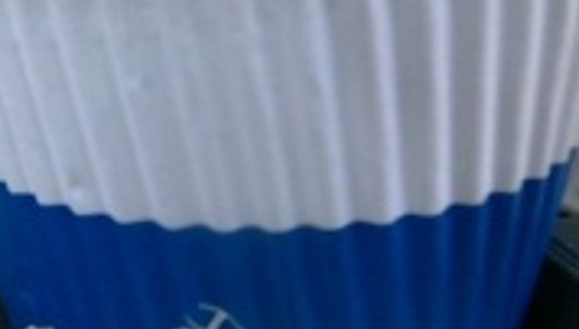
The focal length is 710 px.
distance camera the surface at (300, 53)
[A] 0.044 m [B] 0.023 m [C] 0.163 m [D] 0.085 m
A
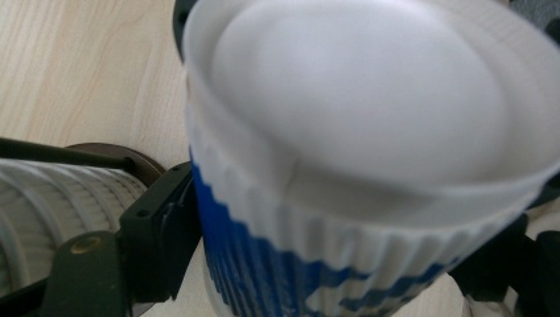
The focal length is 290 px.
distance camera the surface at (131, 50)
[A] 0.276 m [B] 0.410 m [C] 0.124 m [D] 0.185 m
D
